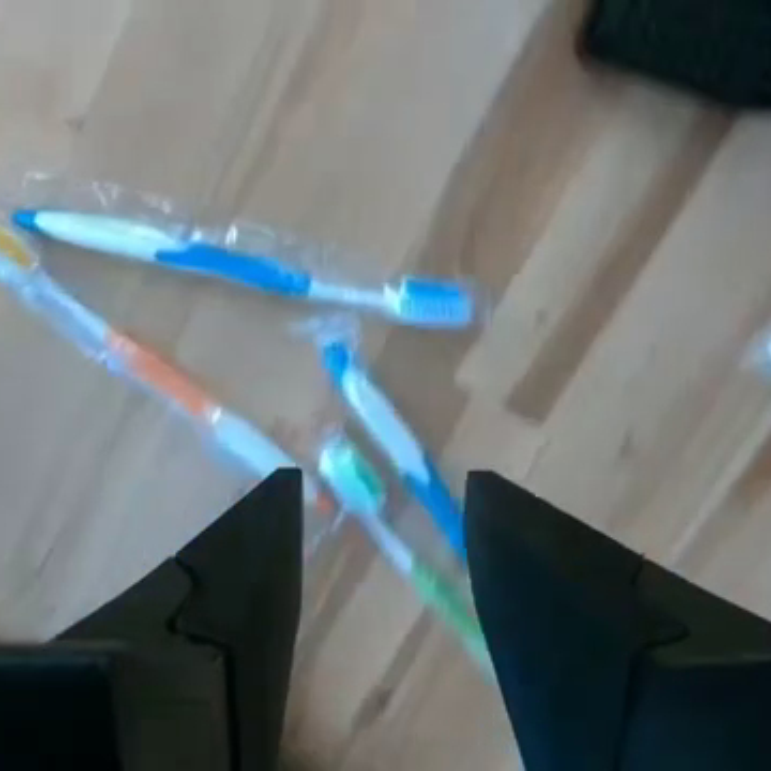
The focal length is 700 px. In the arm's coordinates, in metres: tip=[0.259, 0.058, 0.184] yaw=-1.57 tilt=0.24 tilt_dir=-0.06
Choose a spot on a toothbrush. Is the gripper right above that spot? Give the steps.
Toothbrush: pixel (420, 300)
Going straight down, the gripper lands at: (337, 390)
Gap right in the image ~ 0.032 m
Gap up in the image ~ 0.036 m
Image right, in the arm's axes = (cos(yaw), sin(yaw)) = (cos(-1.57), sin(-1.57)) = (0.001, -1.000)
Image up, in the arm's axes = (-sin(yaw), cos(yaw)) = (1.000, 0.001)
Move = gap right * image right + gap up * image up = 0.032 * (0.001, -1.000) + 0.036 * (1.000, 0.001) = (0.036, -0.032) m
Target = tip + move = (0.259, 0.058) + (0.036, -0.032) = (0.295, 0.026) m
Distance to move = sqrt(0.036**2 + (-0.032)**2) = 0.048 m
Lined up (within 0.02 m)? 0.048 >= 0.02, so no
